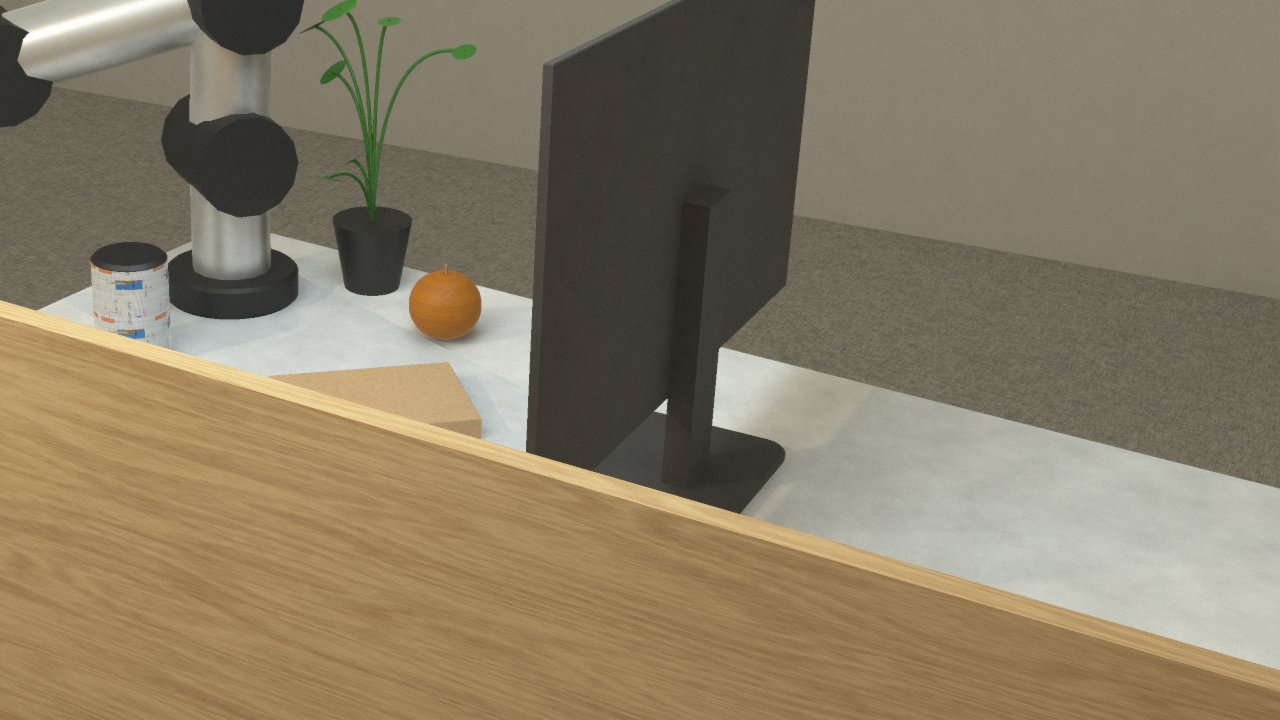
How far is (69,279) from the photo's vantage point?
4.218 metres

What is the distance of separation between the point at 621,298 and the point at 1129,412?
262.1 cm

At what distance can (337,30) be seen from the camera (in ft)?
16.958

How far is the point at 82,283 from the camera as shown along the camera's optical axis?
420.2cm

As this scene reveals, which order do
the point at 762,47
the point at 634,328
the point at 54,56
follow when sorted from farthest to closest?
1. the point at 54,56
2. the point at 762,47
3. the point at 634,328

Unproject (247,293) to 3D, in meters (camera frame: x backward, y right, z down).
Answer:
(-2.009, -0.417, -0.071)

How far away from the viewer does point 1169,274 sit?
4662 mm

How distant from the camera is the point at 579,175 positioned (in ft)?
4.577

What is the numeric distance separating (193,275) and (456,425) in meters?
0.423

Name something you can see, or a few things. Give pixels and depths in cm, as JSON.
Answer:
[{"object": "monitor", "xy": [662, 238], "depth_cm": 158.8}]

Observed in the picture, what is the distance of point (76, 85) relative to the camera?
5.515 meters

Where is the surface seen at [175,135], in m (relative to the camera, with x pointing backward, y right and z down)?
(-1.997, -0.490, -0.237)

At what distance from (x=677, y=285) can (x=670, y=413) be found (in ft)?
0.402

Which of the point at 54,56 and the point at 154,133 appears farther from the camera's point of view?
the point at 154,133

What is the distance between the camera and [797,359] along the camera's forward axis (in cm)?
407.3

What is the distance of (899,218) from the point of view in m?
4.838

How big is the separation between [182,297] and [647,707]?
1.067 m

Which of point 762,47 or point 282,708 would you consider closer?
point 282,708
